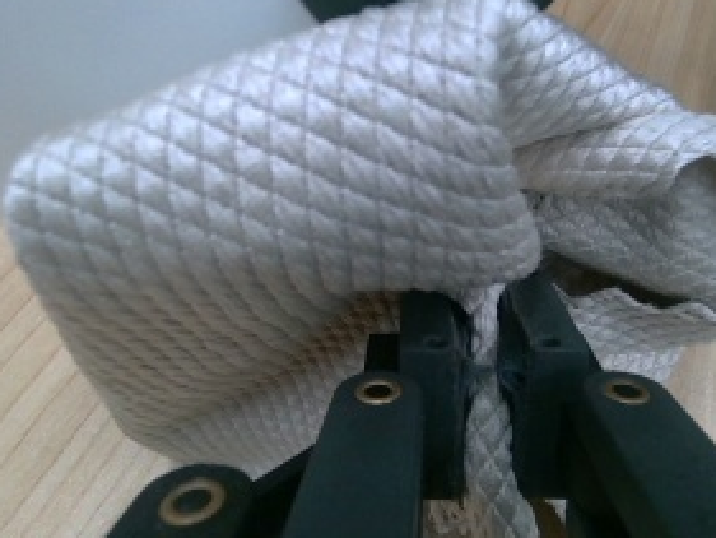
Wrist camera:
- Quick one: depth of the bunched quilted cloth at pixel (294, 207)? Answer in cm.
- Approx. 6.9cm.
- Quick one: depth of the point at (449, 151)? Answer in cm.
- Approx. 6.9cm.
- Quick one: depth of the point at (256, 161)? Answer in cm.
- Approx. 6.8cm.
